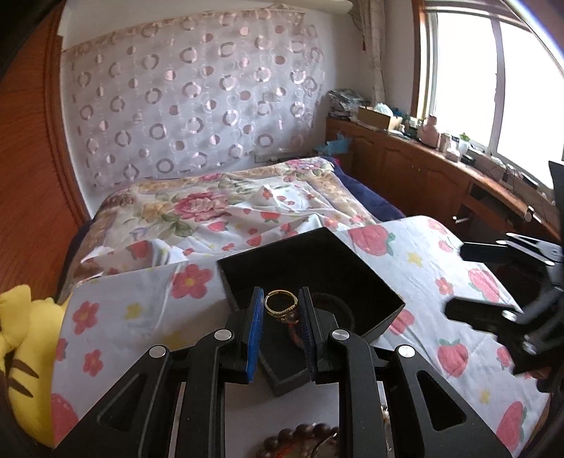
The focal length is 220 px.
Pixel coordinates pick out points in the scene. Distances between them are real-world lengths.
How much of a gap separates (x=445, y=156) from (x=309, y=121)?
1.290 meters

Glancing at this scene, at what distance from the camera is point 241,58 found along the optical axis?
1.301 m

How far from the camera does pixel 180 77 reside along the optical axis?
1.224m

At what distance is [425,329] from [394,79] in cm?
215.5

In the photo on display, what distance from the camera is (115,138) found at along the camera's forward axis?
50.05 inches

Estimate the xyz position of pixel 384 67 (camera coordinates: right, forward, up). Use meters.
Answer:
(0.977, 1.389, 1.633)

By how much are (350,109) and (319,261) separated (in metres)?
1.970

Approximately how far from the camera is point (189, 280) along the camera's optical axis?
0.250 m

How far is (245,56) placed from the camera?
1.293 m

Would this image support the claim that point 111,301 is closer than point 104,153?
Yes

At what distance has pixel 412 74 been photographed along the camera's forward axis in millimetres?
1190

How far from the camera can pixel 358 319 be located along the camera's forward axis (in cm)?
20.2

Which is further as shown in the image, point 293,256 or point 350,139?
point 350,139

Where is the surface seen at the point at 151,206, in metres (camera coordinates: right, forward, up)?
(-0.608, 0.875, 0.155)

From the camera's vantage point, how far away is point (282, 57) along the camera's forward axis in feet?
4.540

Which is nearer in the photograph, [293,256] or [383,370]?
[383,370]

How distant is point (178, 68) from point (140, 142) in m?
0.691
